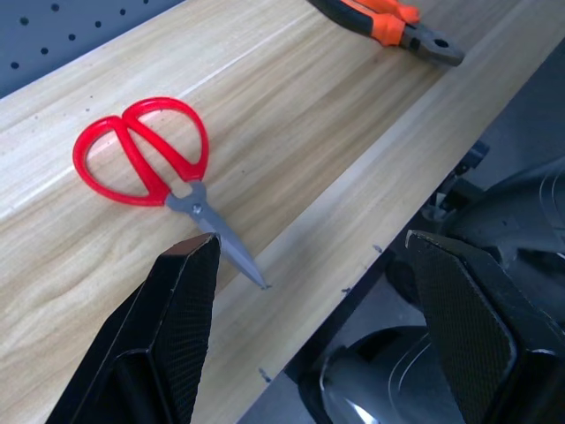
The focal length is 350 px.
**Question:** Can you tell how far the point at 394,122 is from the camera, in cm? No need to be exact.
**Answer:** Estimated at 27cm.

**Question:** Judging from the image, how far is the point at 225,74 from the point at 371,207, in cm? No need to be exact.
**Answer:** It's about 17cm.

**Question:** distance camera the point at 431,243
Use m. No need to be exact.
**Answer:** About 0.09m.

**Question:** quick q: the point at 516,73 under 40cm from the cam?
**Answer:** yes

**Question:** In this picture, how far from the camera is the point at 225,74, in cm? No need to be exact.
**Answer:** I'd estimate 29cm.

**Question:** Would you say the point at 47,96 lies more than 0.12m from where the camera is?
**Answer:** yes

